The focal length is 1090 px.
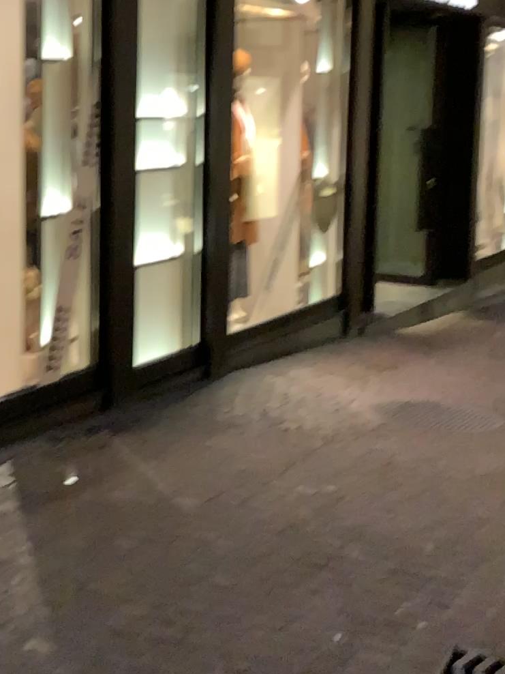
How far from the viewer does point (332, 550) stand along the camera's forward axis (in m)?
4.00

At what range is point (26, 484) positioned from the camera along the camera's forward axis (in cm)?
444

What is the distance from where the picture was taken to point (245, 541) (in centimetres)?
403

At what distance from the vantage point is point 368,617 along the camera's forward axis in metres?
3.49

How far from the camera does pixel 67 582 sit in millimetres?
3558
